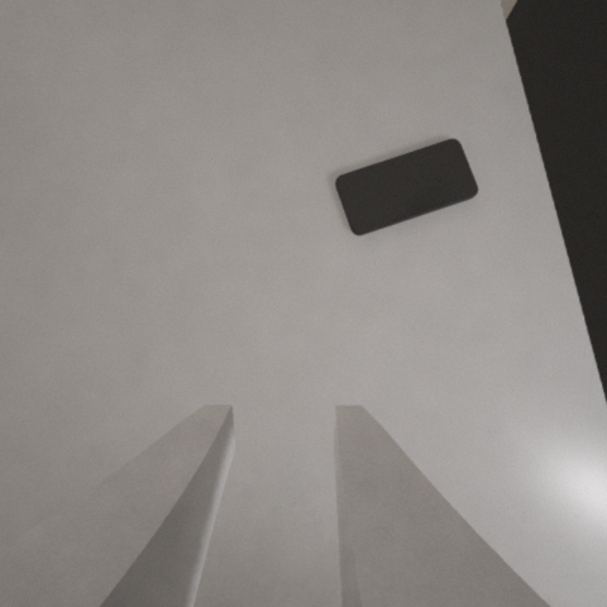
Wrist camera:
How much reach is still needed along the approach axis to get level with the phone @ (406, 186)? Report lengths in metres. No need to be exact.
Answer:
roughly 0.29 m
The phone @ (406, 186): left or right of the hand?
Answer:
right
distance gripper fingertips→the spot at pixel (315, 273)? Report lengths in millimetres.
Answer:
roughly 267 mm
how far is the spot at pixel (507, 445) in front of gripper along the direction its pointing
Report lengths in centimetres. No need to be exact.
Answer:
roughly 20 cm
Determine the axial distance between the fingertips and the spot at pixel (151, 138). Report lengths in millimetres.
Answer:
roughly 328 mm
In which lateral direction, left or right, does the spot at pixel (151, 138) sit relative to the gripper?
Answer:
left
